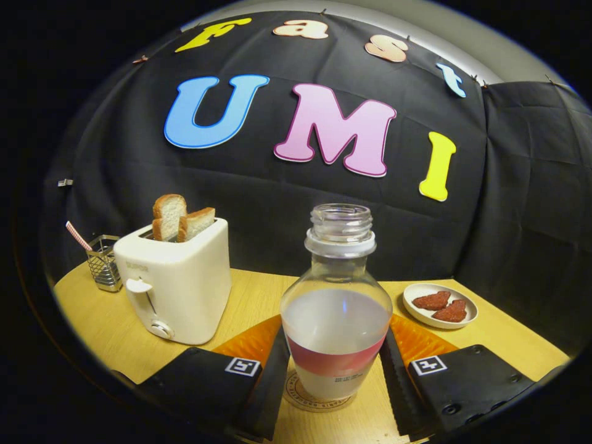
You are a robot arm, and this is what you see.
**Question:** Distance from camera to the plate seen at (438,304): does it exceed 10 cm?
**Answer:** Yes

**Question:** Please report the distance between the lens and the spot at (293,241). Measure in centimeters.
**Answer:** Roughly 58.2 cm

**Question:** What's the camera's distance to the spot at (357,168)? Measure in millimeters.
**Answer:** Roughly 567 mm

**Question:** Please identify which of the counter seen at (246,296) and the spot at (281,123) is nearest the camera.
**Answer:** The counter seen at (246,296)

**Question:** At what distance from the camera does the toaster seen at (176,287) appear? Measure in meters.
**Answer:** Roughly 0.184 m

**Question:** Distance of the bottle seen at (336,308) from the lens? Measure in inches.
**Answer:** Roughly 3.4 in

